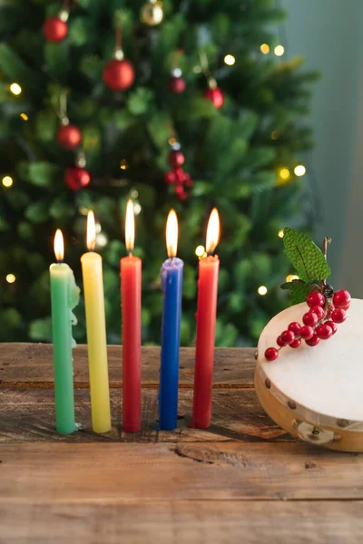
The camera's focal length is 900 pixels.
Estimate the distance between the camera and the berry stem. Report lengths in mm.
Answer:
approximately 965 millimetres
Estimate the distance between the camera and the green candle @ x=63, y=336. Report lengths in mm.
Answer:
approximately 878 millimetres
Estimate the distance between the camera and the blue candle @ x=170, y=329. Report lengths in mm.
Answer:
approximately 886 millimetres
